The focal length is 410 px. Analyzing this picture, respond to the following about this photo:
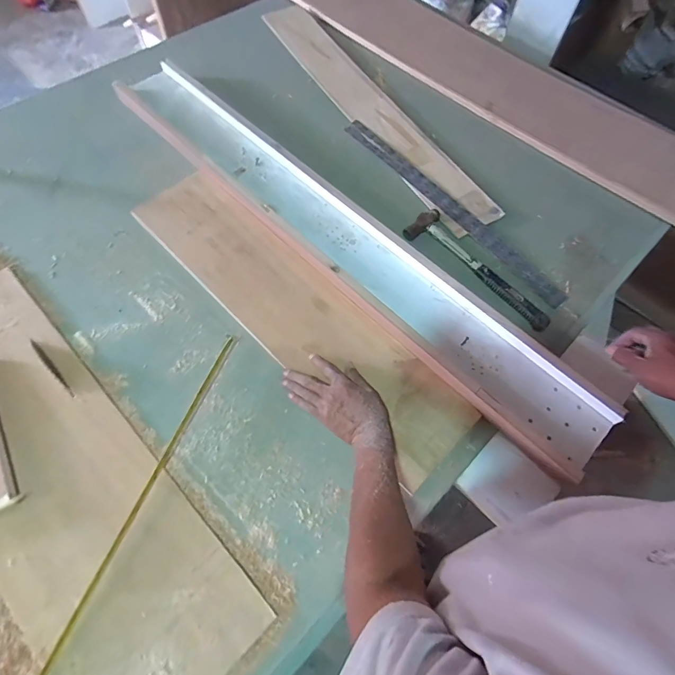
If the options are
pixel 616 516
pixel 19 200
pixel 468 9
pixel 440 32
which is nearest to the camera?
pixel 616 516

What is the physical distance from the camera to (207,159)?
84.5cm

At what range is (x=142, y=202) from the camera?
2.732 ft

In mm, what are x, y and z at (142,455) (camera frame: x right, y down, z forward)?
(-288, 175, 602)

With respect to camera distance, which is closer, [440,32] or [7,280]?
[7,280]

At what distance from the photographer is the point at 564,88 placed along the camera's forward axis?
1024 mm

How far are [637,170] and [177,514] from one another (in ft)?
4.161

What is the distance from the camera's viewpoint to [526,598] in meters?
0.235

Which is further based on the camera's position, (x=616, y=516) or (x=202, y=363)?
(x=202, y=363)

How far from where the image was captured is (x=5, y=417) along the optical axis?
60.1cm

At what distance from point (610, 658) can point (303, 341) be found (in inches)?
22.18

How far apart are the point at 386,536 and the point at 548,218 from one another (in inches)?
29.16

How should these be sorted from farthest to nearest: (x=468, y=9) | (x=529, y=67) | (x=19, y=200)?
(x=468, y=9), (x=529, y=67), (x=19, y=200)

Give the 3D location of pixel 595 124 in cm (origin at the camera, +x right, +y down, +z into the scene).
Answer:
(63.7, -52.6, 100.6)

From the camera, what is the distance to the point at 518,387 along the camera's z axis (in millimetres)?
662

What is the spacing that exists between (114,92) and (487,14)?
164.2cm

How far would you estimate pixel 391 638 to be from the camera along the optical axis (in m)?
0.256

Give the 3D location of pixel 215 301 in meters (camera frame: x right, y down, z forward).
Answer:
(-0.217, -0.064, 0.726)

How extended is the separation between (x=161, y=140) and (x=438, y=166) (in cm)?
62.0

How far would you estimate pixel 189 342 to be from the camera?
2.274 ft

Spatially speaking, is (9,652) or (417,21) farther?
(417,21)

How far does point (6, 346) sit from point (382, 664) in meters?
0.728

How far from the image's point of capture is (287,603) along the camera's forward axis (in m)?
0.525
